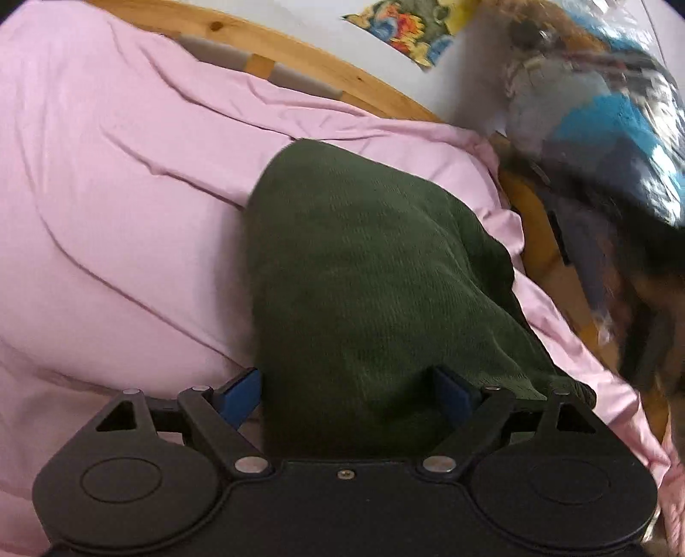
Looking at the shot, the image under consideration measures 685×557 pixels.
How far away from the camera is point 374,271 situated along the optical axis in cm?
15.2

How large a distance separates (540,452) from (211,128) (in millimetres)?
485

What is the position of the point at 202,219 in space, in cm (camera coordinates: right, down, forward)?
(-14.0, -8.1, 28.5)

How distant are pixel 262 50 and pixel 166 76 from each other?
191 millimetres

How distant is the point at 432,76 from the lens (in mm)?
634

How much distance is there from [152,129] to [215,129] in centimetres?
9.7

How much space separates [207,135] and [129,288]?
279 mm

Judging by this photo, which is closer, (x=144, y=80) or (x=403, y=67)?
(x=144, y=80)

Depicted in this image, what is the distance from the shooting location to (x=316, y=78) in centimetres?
52.1

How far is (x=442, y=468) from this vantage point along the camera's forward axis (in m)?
0.061

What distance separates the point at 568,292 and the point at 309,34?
73.5 centimetres

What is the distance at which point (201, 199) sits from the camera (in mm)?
302

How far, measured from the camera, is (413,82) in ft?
2.093

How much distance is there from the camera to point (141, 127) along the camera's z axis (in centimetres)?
30.2

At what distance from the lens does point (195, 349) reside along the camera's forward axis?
20.3 centimetres

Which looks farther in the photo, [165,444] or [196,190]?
[196,190]

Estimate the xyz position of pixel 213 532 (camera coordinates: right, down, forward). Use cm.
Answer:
(-2.3, 3.8, 4.2)

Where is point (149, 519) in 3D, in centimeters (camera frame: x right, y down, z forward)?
(-3.5, 3.8, 4.0)

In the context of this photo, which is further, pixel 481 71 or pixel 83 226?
pixel 481 71

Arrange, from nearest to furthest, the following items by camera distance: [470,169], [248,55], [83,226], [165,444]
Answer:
[165,444]
[83,226]
[248,55]
[470,169]

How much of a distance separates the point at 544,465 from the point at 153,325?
0.726ft

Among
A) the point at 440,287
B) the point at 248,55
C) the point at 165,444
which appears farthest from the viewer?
the point at 248,55

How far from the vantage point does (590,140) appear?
15.09 inches
